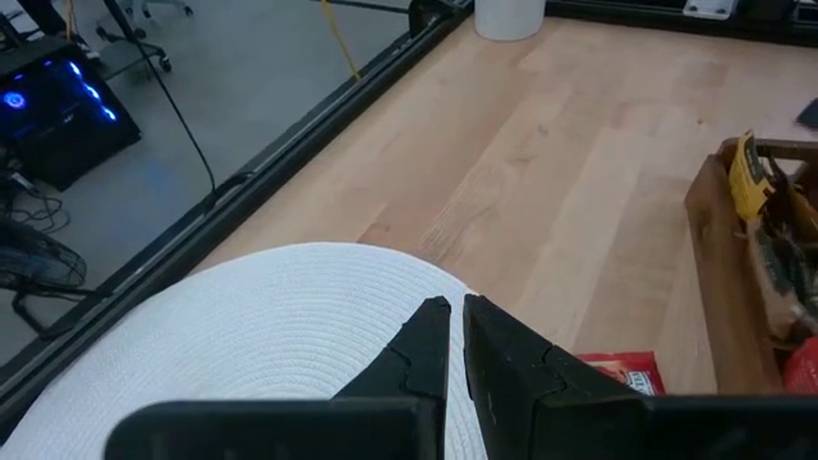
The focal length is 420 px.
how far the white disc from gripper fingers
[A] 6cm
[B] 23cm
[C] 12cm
[B] 23cm
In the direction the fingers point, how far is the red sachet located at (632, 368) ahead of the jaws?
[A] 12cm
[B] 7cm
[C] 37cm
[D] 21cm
[A] 12cm
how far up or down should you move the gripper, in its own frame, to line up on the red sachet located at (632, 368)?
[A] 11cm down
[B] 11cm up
[A] 11cm down
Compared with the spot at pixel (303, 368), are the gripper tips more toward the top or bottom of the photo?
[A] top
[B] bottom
[A] top
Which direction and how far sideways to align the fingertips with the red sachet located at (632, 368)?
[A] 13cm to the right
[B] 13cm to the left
[A] 13cm to the right
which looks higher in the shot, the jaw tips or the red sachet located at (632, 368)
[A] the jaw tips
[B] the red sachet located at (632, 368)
[A] the jaw tips
